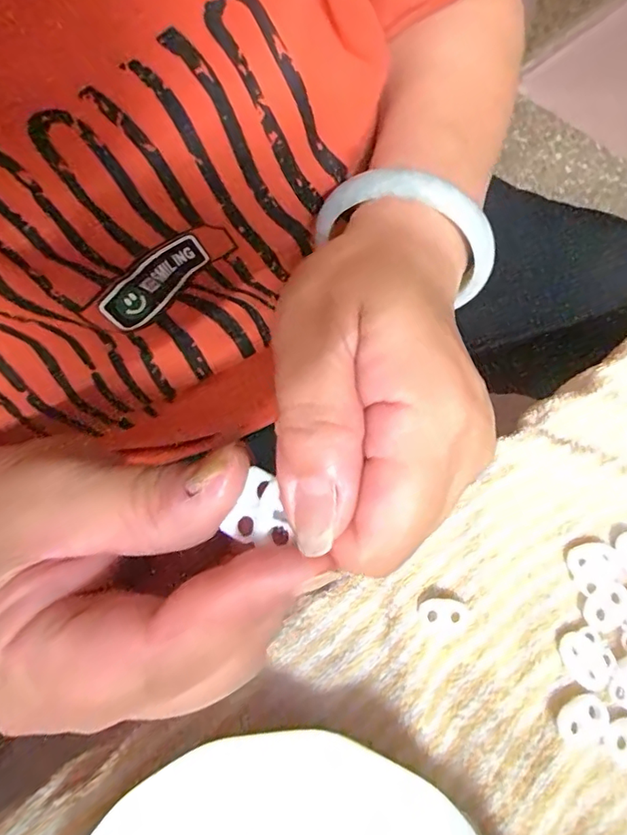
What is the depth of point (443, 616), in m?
0.229
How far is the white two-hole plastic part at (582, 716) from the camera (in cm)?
21.2
